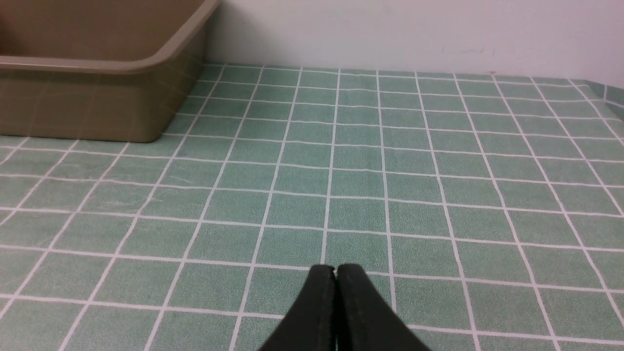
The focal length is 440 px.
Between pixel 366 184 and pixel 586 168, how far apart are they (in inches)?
8.16

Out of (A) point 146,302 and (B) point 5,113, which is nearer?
(A) point 146,302

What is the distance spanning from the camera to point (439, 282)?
0.301 metres

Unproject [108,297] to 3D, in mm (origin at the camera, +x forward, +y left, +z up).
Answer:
(286, 137, -73)

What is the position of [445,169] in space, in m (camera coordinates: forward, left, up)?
(0.403, -0.113, 0.012)

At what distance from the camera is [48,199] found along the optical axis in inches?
14.08

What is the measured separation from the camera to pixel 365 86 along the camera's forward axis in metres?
0.533

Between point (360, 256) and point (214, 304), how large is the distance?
10.5 cm

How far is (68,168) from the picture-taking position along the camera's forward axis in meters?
0.390

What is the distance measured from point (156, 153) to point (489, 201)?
0.981 feet

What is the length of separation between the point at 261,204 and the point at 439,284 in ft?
0.494

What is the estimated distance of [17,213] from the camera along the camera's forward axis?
1.132 feet

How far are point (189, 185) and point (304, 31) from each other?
267 millimetres

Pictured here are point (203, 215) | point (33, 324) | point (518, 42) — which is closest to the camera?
point (33, 324)

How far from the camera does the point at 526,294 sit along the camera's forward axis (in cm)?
29.6

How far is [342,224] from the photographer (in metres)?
0.344

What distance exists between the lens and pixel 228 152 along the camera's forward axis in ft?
1.362

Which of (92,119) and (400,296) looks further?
(92,119)

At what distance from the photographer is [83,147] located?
414 mm

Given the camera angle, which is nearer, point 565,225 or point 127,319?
point 127,319

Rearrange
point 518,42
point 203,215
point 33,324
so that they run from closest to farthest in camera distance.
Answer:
point 33,324 → point 203,215 → point 518,42

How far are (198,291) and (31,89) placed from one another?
0.236 meters

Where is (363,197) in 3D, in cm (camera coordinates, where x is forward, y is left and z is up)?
(37.0, -3.5, -1.1)
